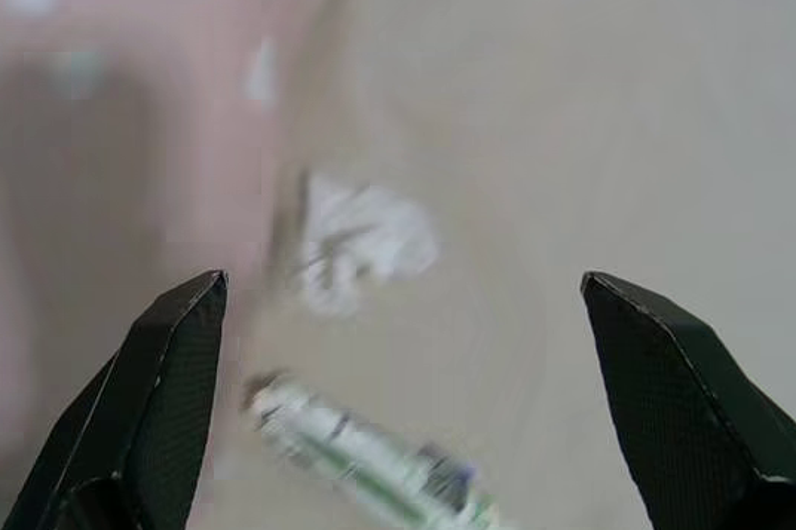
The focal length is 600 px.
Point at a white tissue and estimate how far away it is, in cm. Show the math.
Pixel: (361, 232)
Endpoints: (301, 242), (435, 258)
Span in pixels = √((435 - 301)² + (258 - 242)²) = 135 px
Real span ≈ 6.7 cm
Distance from the camera = focal length × real span / span in pixels = 600 × 6.7 / 135 = 29.8 cm
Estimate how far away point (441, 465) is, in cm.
26.9
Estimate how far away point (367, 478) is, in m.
0.256
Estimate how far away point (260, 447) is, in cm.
24.4
